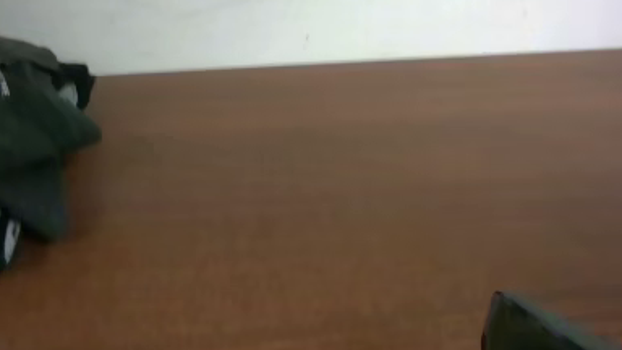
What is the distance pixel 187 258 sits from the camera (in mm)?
349

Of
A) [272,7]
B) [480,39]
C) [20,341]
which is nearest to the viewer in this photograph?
[20,341]

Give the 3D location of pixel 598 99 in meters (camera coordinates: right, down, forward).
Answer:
(0.296, -0.080, 0.588)

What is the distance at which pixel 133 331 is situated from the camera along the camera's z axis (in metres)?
0.297

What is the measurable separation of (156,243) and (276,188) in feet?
0.351

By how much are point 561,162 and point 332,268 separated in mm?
244

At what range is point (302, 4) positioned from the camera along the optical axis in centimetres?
59.1

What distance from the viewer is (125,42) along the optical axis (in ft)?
1.865

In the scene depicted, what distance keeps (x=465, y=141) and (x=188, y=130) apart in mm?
254

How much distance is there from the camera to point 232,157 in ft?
1.493

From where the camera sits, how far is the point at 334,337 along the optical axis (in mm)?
307

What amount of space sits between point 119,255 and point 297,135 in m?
0.208

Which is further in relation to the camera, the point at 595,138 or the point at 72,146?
the point at 595,138

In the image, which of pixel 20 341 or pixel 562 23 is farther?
pixel 562 23

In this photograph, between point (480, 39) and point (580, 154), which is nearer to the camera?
point (580, 154)

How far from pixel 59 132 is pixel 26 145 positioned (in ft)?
0.093

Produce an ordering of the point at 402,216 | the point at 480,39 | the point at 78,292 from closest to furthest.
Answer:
the point at 78,292 < the point at 402,216 < the point at 480,39

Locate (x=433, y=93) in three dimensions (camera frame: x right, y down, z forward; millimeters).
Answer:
(128, -88, 581)

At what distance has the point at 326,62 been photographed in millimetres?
638

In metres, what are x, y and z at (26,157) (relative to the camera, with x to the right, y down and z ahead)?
(-0.186, -0.010, 0.322)

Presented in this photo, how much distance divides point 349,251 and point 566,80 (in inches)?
15.67

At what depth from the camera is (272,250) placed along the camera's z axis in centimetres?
36.1

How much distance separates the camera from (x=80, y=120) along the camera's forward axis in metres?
0.369
